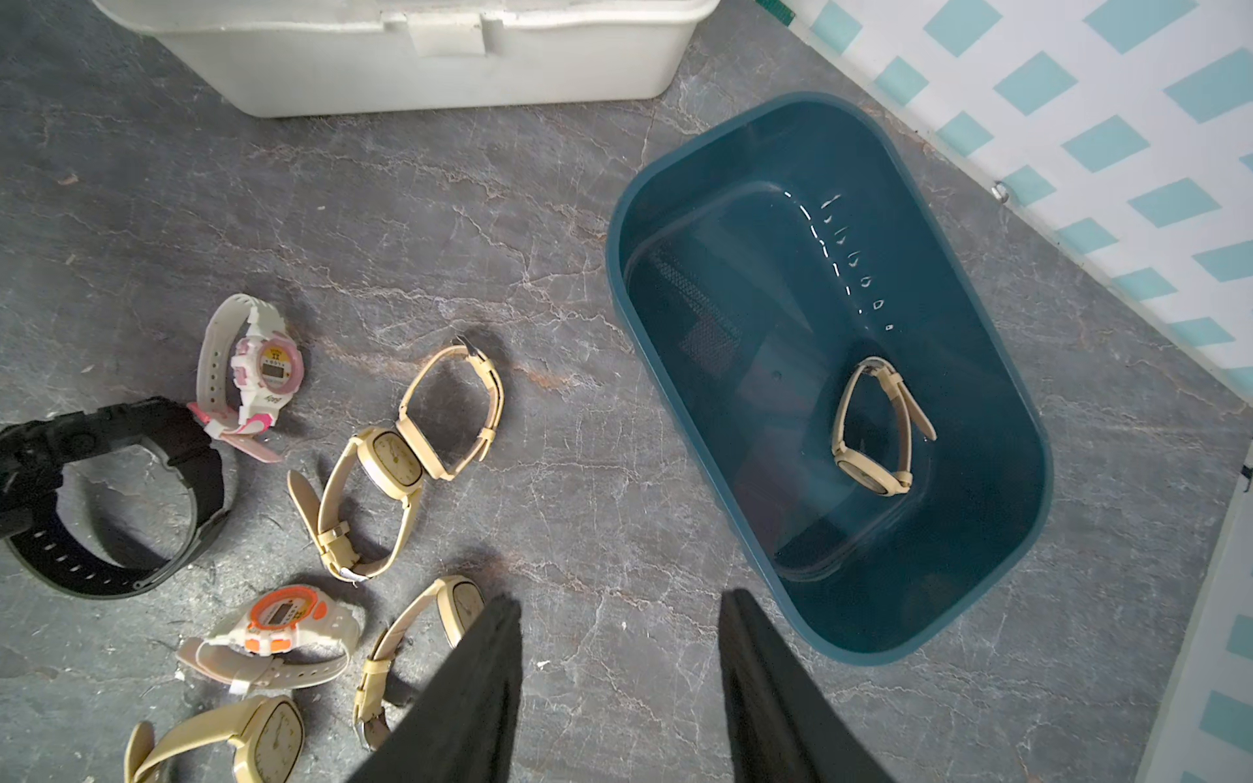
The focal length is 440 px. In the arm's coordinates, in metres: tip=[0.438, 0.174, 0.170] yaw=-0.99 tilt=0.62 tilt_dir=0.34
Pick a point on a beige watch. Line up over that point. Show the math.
Beige watch: at (258, 724)
Going straight down, the gripper lands at: (572, 516)
Gap right in the image ≈ -0.139 m
Gap up in the image ≈ -0.079 m
Image right, in the arm's axes = (cos(yaw), sin(yaw)) = (cos(-0.99), sin(-0.99)) = (0.549, -0.836)
Image up, in the arm's axes = (-sin(yaw), cos(yaw)) = (0.836, 0.549)
Move = gap right × image right + gap up × image up = -0.139 × (0.549, -0.836) + (-0.079) × (0.836, 0.549) = (-0.142, 0.073) m
Goal = tip + move = (0.438, 0.174) + (-0.142, 0.073) = (0.296, 0.247) m
Distance to move = √((-0.142)² + 0.073²) = 0.160 m
Lined up before the move (within 0.02 m)? 0.160 ≥ 0.02, so no
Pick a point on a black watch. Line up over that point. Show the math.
Black watch: at (154, 422)
Going straight down, the gripper lands at: (572, 516)
Gap right in the image ≈ -0.193 m
Gap up in the image ≈ 0.044 m
Image right, in the arm's axes = (cos(yaw), sin(yaw)) = (cos(-0.99), sin(-0.99)) = (0.549, -0.836)
Image up, in the arm's axes = (-sin(yaw), cos(yaw)) = (0.836, 0.549)
Move = gap right × image right + gap up × image up = -0.193 × (0.549, -0.836) + 0.044 × (0.836, 0.549) = (-0.069, 0.186) m
Goal = tip + move = (0.438, 0.174) + (-0.069, 0.186) = (0.369, 0.360) m
Distance to move = √((-0.069)² + 0.186²) = 0.198 m
Lined up before the move (within 0.02 m)? 0.198 ≥ 0.02, so no
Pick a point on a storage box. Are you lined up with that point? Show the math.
Storage box: at (289, 58)
Going straight down, the gripper lands at: (572, 516)
Gap right in the image ≈ -0.137 m
Gap up in the image ≈ 0.198 m
Image right, in the arm's axes = (cos(yaw), sin(yaw)) = (cos(-0.99), sin(-0.99)) = (0.549, -0.836)
Image up, in the arm's axes = (-sin(yaw), cos(yaw)) = (0.836, 0.549)
Move = gap right × image right + gap up × image up = -0.137 × (0.549, -0.836) + 0.198 × (0.836, 0.549) = (0.090, 0.223) m
Goal = tip + move = (0.438, 0.174) + (0.090, 0.223) = (0.528, 0.397) m
Distance to move = √(0.090² + 0.223²) = 0.240 m
Lined up (within 0.02 m)? 0.240 ≥ 0.02, so no
